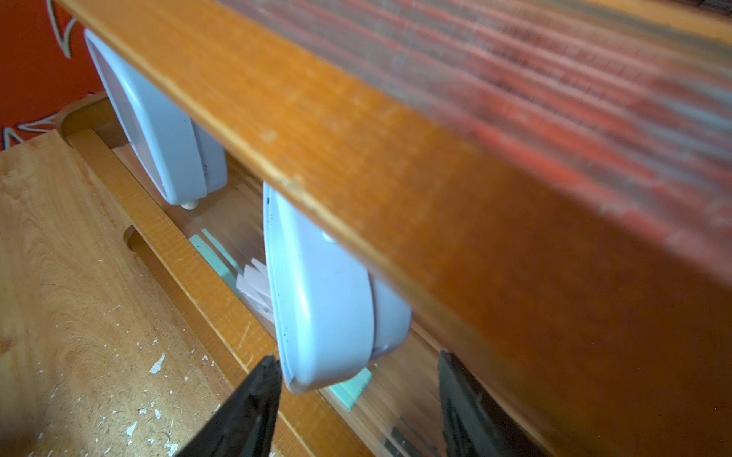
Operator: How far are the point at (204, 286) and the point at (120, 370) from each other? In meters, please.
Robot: Close to 0.23 meters.
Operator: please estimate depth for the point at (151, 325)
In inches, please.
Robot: Its depth is about 12 inches.
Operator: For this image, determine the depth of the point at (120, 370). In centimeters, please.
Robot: 28 centimeters.
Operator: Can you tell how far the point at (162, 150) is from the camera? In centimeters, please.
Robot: 14 centimeters or so.
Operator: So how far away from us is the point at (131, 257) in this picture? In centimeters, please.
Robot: Close to 34 centimeters.
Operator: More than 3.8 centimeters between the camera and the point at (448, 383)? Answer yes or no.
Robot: Yes.
